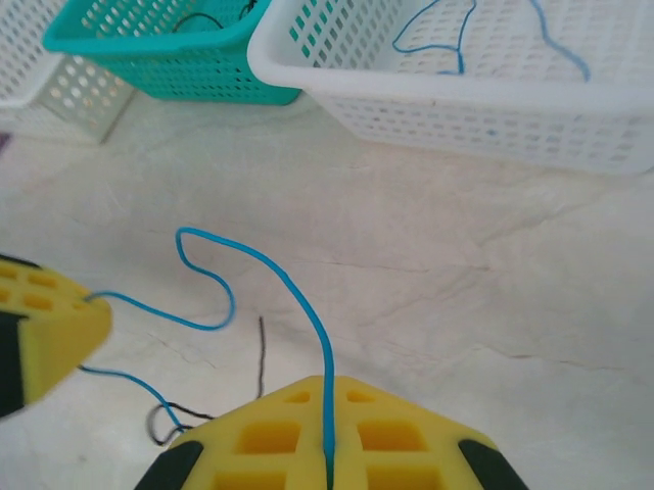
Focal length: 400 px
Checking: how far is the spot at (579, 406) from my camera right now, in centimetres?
approx. 19.9 cm

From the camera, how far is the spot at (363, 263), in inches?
approx. 10.8 in

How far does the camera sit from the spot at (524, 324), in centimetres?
approx. 22.4 cm

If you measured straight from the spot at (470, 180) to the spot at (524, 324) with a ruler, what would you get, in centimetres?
approx. 10.2 cm

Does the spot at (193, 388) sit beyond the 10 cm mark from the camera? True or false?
true

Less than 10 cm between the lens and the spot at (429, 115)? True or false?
false

